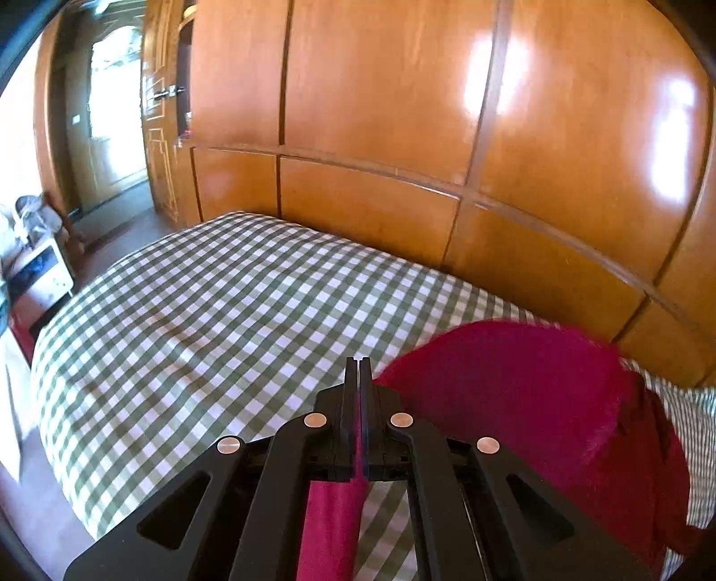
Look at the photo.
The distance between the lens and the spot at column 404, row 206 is 46.3 centimetres.
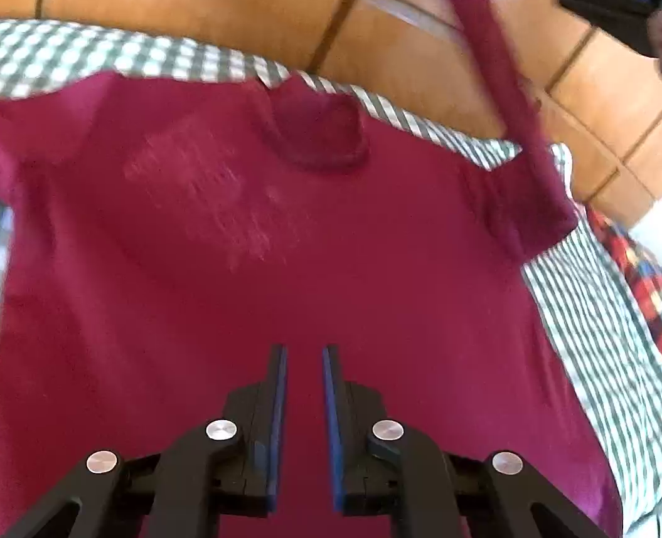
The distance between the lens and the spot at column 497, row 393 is 25.8 centimetres.
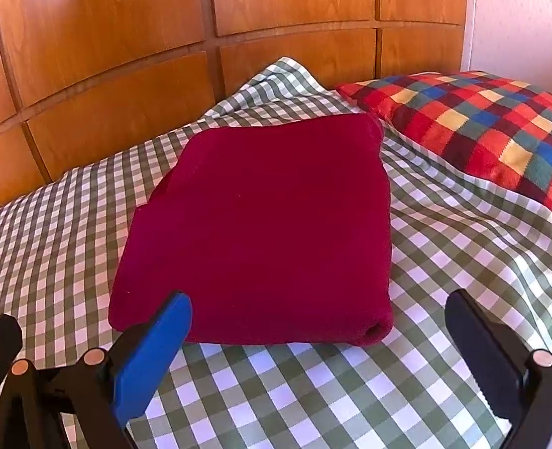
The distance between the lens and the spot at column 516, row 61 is 58.7 centimetres.
